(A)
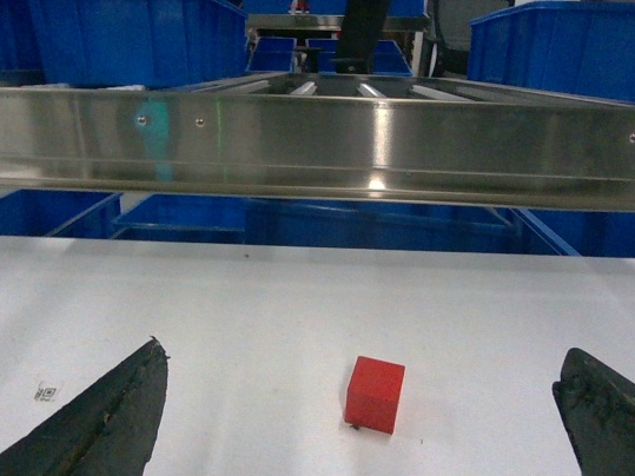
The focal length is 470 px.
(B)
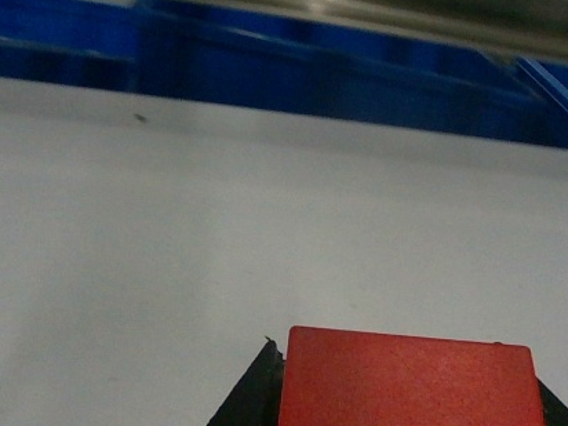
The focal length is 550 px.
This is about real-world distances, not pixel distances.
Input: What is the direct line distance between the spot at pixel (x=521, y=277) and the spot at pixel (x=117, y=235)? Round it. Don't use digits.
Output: Twenty centimetres.
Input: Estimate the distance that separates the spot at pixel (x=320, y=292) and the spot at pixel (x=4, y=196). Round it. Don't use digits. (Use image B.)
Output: Sixteen centimetres.
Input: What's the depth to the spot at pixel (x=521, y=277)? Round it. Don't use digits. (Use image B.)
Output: Twenty-eight centimetres.
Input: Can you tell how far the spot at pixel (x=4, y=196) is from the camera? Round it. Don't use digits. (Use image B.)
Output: Twenty-seven centimetres.
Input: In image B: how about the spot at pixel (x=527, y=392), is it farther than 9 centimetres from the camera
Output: No.
